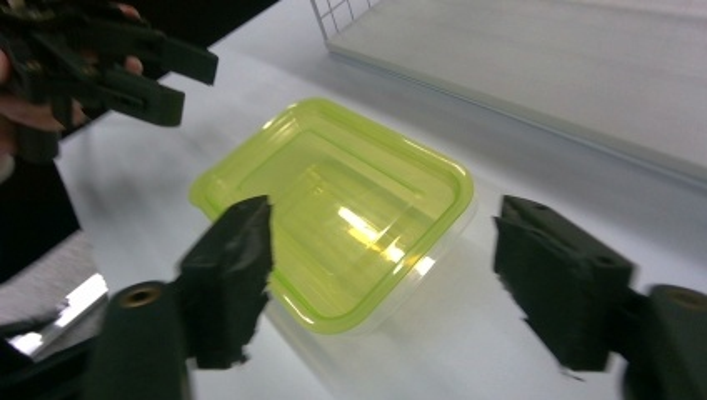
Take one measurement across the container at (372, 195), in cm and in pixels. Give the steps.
Actual size ≈ 14.2 cm
Edges: (272, 120), (414, 285)
Size in pixels = √((414 − 272)² + (285 − 120)²) = 218 px
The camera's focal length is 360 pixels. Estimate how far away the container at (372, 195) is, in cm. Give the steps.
Depth = focal length × actual size / size in pixels = 360 × 14.2 / 218 = 23.4 cm
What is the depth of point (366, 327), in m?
0.20
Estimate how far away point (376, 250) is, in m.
0.23
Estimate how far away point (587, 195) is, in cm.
20.9
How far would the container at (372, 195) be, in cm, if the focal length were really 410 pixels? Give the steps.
Depth = focal length × actual size / size in pixels = 410 × 14.2 / 218 = 26.7 cm
